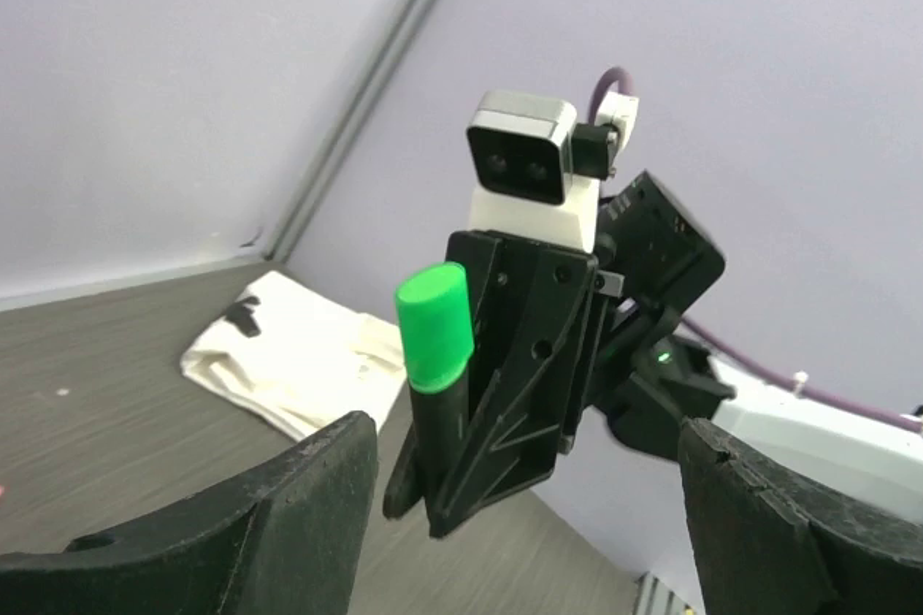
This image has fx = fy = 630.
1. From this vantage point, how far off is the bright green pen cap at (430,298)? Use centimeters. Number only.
18.5
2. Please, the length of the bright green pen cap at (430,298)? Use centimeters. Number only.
3.9
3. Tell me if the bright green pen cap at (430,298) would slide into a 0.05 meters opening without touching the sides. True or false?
True
